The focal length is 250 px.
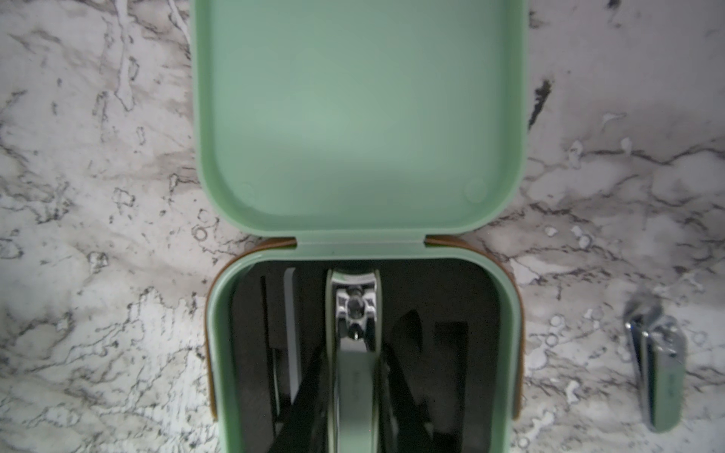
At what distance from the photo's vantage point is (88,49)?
0.096m

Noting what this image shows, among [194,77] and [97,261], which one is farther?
[97,261]

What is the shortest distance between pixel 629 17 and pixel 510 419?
0.144 m

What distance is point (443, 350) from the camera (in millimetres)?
97

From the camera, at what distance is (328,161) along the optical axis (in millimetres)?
89

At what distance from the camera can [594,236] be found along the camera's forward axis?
0.329 ft

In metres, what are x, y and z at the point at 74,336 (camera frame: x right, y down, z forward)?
(-0.122, 0.048, 0.111)

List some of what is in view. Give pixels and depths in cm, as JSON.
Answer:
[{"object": "nail clipper", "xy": [355, 309], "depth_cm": 8.9}]

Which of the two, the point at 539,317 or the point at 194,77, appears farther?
the point at 539,317

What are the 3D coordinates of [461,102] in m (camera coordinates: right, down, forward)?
(0.037, -0.038, 0.088)

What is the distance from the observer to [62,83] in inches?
3.85

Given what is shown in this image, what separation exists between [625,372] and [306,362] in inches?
5.29

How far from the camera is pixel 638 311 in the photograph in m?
0.104

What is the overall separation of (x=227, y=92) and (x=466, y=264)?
10.1 centimetres

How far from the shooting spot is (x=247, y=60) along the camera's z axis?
0.086m

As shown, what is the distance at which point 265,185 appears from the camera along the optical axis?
0.089 metres

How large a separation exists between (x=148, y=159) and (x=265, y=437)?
112mm
